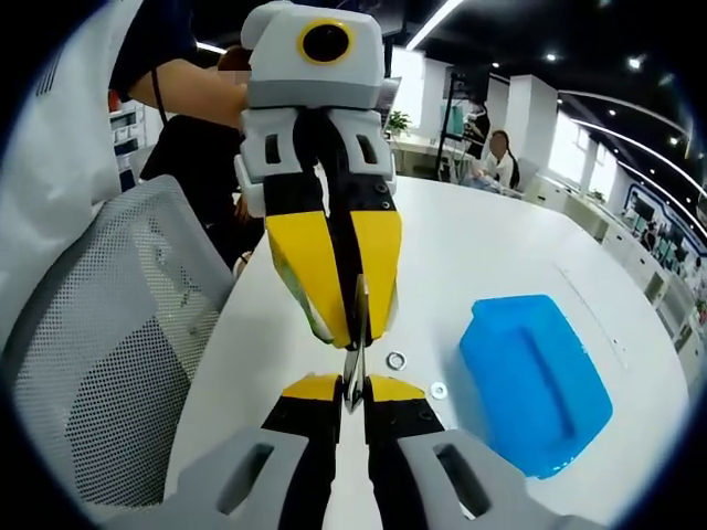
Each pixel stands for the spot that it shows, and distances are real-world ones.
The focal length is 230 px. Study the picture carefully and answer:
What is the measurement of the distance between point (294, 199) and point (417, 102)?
435.5 cm

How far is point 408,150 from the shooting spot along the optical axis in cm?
201.0

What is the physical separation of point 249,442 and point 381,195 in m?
0.10

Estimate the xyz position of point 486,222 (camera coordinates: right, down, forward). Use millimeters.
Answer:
(311, -113, 486)

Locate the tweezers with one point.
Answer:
(354,364)

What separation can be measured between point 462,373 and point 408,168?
2296mm

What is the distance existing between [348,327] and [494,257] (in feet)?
1.25

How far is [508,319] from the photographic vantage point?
0.21 m

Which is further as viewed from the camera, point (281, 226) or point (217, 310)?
point (217, 310)

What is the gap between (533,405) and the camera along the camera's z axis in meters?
0.15

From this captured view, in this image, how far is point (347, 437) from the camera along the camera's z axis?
138 millimetres

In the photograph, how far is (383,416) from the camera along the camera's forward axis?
70 millimetres

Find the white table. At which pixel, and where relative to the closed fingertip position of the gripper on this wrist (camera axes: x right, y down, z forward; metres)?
[463, 254], offset (0.173, -0.088, 0.231)

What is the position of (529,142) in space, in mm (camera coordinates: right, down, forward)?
(2898, -2123, 2650)

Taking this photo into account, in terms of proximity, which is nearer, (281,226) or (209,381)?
(281,226)

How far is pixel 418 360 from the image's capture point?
0.650 ft

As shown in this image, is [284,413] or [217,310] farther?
[217,310]

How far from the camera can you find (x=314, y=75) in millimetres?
90

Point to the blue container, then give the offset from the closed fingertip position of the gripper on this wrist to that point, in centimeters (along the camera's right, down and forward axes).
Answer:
(535,380), offset (18.2, 5.3, 4.3)

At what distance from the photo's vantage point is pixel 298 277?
0.233ft
